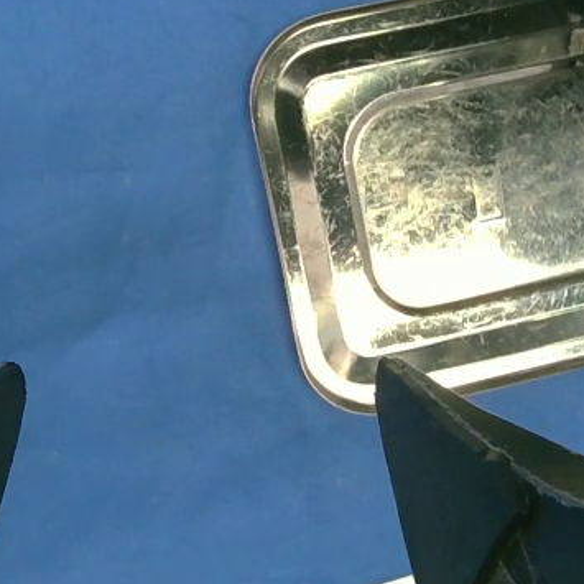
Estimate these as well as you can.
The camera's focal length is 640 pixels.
Distance from the fingertips to the tray at (275, 158): 13.0 centimetres.
